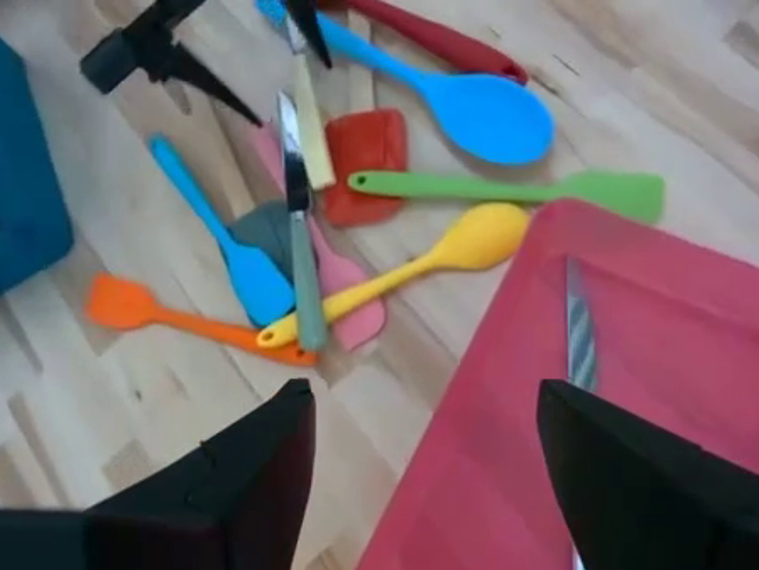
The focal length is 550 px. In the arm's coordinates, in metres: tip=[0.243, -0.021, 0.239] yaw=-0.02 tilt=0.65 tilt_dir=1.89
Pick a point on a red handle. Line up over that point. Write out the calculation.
Red handle: at (467, 53)
Going straight down, the gripper lands at: (493, 429)
Offset right in the image ≈ -0.004 m
Offset up in the image ≈ 0.264 m
Image right, in the arm's axes = (cos(yaw), sin(yaw)) = (cos(-0.02), sin(-0.02)) = (1.000, -0.020)
Image up, in the arm's axes = (-sin(yaw), cos(yaw)) = (0.020, 1.000)
Move = offset right × image right + offset up × image up = -0.004 × (1.000, -0.020) + 0.264 × (0.020, 1.000) = (0.001, 0.264) m
Goal = tip + move = (0.243, -0.021) + (0.001, 0.264) = (0.244, 0.243) m
Distance to move = √(0.001² + 0.264²) = 0.264 m
Lined up before the move (within 0.02 m)? 0.264 ≥ 0.02, so no
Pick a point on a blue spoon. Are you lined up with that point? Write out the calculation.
Blue spoon: at (264, 293)
Going straight down, the gripper lands at: (493, 429)
Offset right in the image ≈ -0.154 m
Offset up in the image ≈ 0.094 m
Image right, in the arm's axes = (cos(yaw), sin(yaw)) = (cos(-0.02), sin(-0.02)) = (1.000, -0.020)
Image up, in the arm's axes = (-sin(yaw), cos(yaw)) = (0.020, 1.000)
Move = offset right × image right + offset up × image up = -0.154 × (1.000, -0.020) + 0.094 × (0.020, 1.000) = (-0.152, 0.097) m
Goal = tip + move = (0.243, -0.021) + (-0.152, 0.097) = (0.091, 0.076) m
Distance to move = √((-0.152)² + 0.097²) = 0.180 m
Lined up (within 0.02 m)? 0.180 ≥ 0.02, so no
